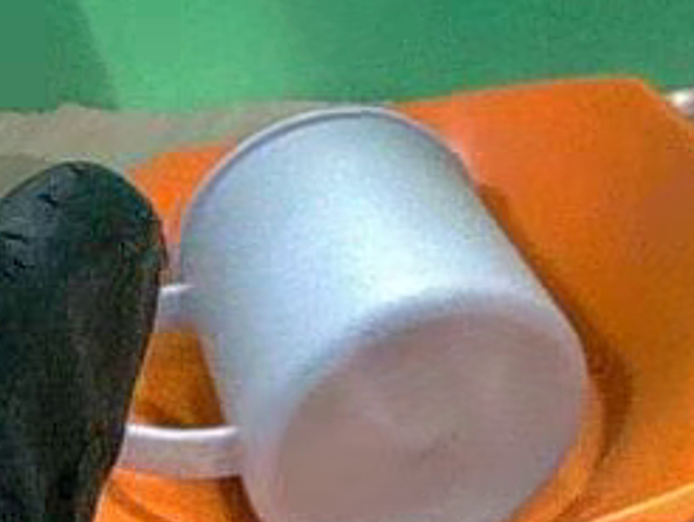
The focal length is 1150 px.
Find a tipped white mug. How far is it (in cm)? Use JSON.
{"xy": [376, 325], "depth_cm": 22.8}
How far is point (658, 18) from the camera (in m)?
0.441
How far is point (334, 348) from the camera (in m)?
0.227
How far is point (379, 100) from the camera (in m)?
0.492
